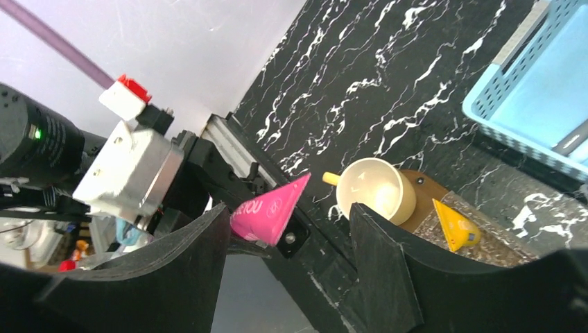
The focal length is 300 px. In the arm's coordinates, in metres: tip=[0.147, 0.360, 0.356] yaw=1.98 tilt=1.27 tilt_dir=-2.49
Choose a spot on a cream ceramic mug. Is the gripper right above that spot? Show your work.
Cream ceramic mug: pixel (372, 184)
Where the gripper would land: (437, 244)
Offset right in the image ≈ -0.037 m
Offset up in the image ≈ 0.065 m
Image right, in the arm's axes = (cos(yaw), sin(yaw)) = (cos(1.98), sin(1.98)) = (-0.398, 0.917)
Image up, in the arm's axes = (-sin(yaw), cos(yaw)) = (-0.917, -0.398)
Move = offset right × image right + offset up × image up = -0.037 × (-0.398, 0.917) + 0.065 × (-0.917, -0.398) = (-0.045, -0.060) m
Target = tip + move = (0.147, 0.360) + (-0.045, -0.060) = (0.102, 0.300) m
Length of the move = √((-0.045)² + (-0.060)²) = 0.075 m
Lined up (within 0.02 m)? 0.075 ≥ 0.02, so no
